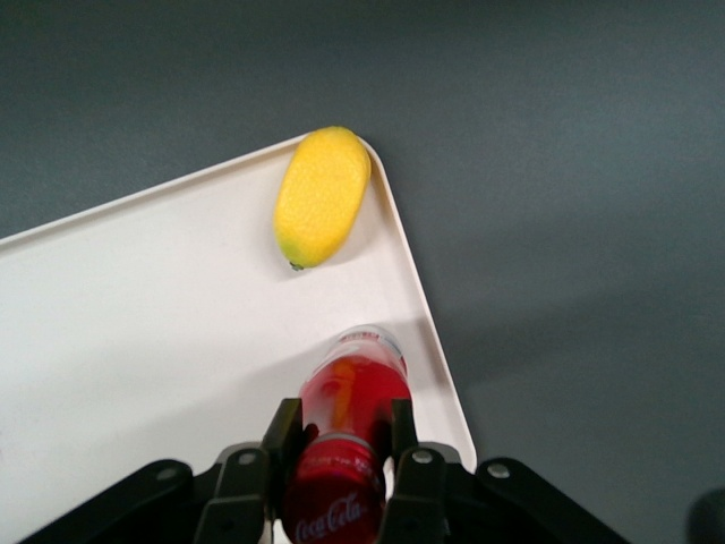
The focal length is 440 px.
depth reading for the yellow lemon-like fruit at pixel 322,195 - 23.9 cm.
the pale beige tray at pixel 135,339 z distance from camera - 28.9 cm.
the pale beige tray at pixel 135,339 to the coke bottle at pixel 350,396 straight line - 20.0 cm.
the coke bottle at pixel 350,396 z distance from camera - 15.5 cm.
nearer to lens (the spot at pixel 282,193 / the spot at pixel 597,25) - The spot at pixel 282,193.
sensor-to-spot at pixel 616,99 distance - 28.7 cm.
